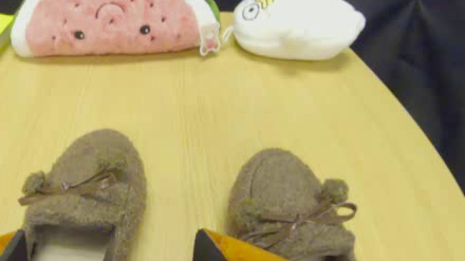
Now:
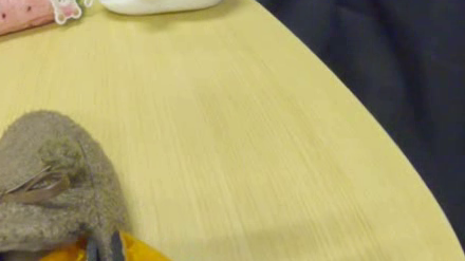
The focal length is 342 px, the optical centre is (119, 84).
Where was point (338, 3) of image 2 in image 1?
[400, 56]
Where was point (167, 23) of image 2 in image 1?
[295, 70]
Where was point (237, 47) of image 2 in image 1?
[356, 102]
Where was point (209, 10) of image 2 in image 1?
[326, 62]
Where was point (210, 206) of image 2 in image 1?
[354, 225]
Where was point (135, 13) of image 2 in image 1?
[267, 55]
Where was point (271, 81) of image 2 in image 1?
[379, 134]
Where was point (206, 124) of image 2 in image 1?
[344, 165]
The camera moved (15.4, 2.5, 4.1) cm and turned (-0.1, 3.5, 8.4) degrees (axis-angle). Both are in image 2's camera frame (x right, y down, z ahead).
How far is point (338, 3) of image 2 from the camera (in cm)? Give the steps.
In image 1: (400, 56)
Lens distortion: too large to triangulate
Estimated depth ≈ 67.5 cm
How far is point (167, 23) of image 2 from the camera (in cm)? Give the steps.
In image 1: (295, 70)
Lens distortion: too large to triangulate
Estimated depth ≈ 39.4 cm
